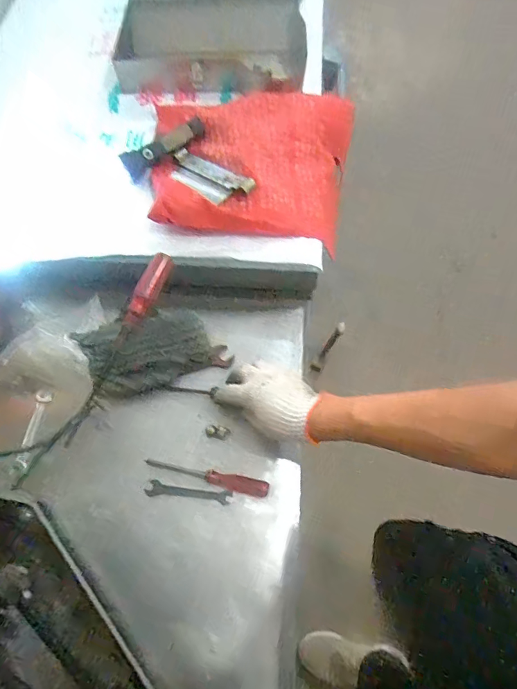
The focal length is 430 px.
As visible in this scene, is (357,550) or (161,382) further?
(357,550)

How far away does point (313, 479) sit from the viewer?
0.882m

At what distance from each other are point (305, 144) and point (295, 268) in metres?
0.236

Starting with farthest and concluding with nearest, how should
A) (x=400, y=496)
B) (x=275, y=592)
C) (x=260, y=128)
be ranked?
(x=400, y=496), (x=260, y=128), (x=275, y=592)

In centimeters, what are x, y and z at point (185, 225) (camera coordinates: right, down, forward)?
(-11.1, -18.1, 65.4)

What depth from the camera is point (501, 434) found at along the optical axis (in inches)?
14.88

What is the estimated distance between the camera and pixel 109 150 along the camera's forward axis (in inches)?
30.89

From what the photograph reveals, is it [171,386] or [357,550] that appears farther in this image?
[357,550]

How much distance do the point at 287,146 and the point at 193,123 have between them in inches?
7.01

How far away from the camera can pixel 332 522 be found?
0.875 m

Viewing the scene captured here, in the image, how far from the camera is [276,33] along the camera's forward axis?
2.798ft

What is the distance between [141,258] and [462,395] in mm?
498

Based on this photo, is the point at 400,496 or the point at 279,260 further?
the point at 400,496

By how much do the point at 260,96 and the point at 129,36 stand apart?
9.60 inches

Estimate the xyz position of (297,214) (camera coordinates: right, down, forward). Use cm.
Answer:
(6.4, -21.1, 69.7)

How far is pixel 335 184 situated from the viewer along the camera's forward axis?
751 mm

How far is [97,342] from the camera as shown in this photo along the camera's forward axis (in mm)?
623

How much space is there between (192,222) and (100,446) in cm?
35.5

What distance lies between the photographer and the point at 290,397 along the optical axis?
0.522m

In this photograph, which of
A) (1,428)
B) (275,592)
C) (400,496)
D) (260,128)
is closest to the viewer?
(275,592)

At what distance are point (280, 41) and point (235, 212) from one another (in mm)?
470

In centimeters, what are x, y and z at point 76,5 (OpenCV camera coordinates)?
(-48.1, -89.5, 113.4)

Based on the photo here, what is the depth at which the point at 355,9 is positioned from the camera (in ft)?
2.652
